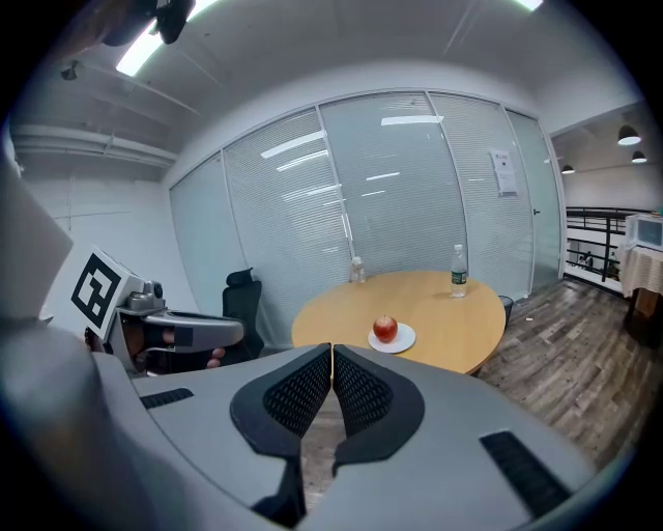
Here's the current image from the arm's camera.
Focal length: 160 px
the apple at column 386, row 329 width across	8 cm
